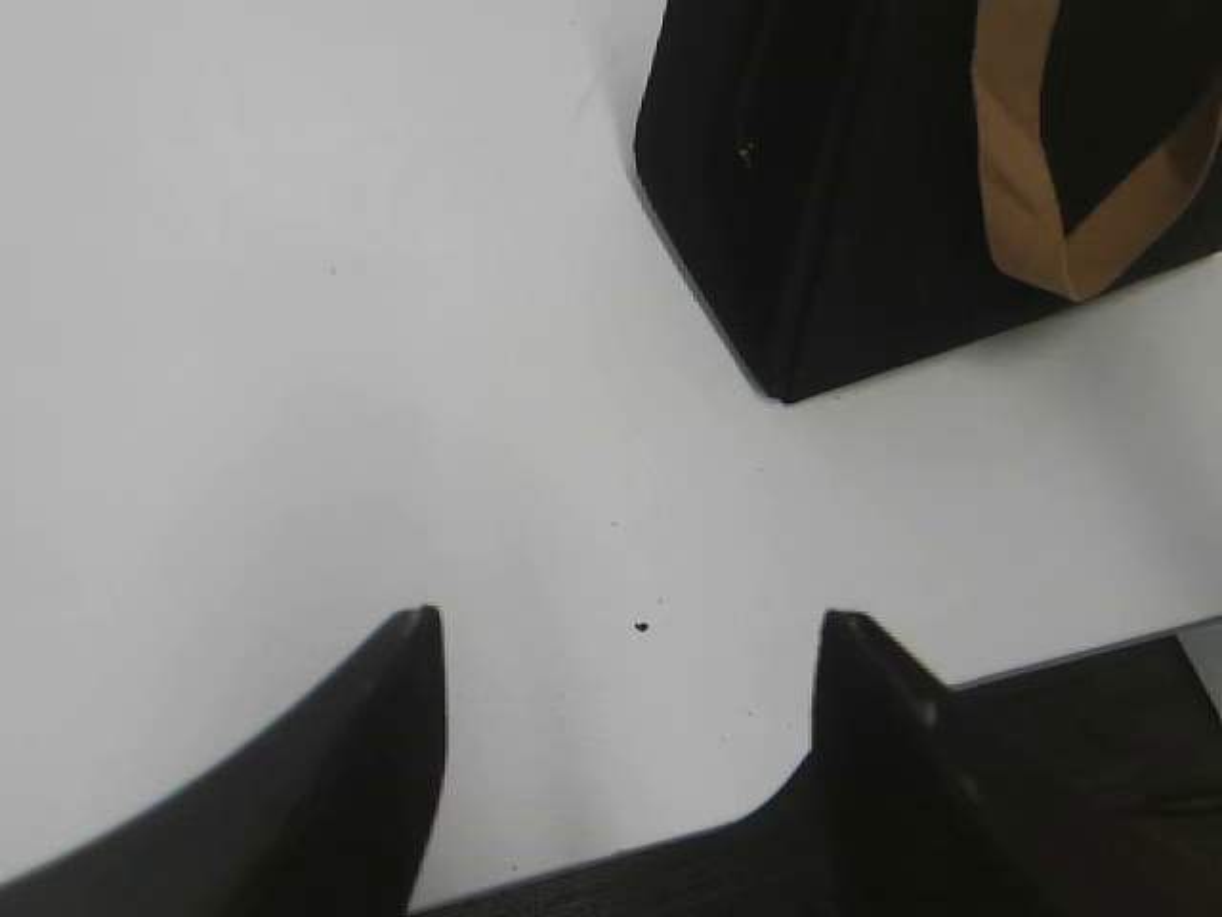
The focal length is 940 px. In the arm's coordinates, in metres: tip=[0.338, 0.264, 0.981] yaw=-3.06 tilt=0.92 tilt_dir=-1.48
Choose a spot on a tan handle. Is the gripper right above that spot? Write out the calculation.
Tan handle: pixel (1075, 266)
Going straight down, the gripper lands at: (624, 889)
Gap right in the image ≈ 0.174 m
Gap up in the image ≈ 0.216 m
Image right, in the arm's axes = (cos(yaw), sin(yaw)) = (cos(-3.06), sin(-3.06)) = (-0.997, -0.082)
Image up, in the arm's axes = (-sin(yaw), cos(yaw)) = (0.082, -0.997)
Move = gap right × image right + gap up × image up = 0.174 × (-0.997, -0.082) + 0.216 × (0.082, -0.997) = (-0.156, -0.230) m
New position = tip + move = (0.338, 0.264) + (-0.156, -0.230) = (0.182, 0.034) m
Distance to move = √((-0.156)² + (-0.230)²) = 0.278 m
Lined up (within 0.02 m)? 0.278 ≥ 0.02, so no
